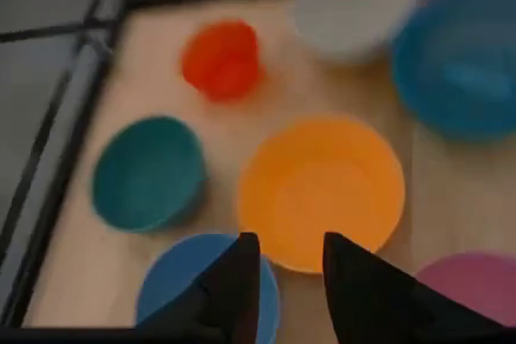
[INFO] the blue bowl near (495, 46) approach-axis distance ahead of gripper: 13.8in
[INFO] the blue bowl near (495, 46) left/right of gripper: right
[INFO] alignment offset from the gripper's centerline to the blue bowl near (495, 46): right by 9.8in, up by 2.3in
